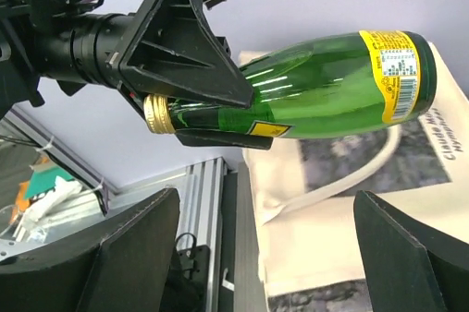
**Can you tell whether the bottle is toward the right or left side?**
Right

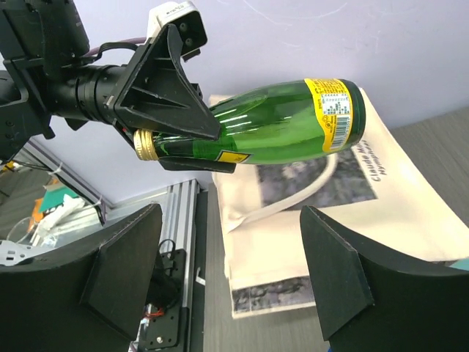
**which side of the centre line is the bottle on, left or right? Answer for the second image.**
Right

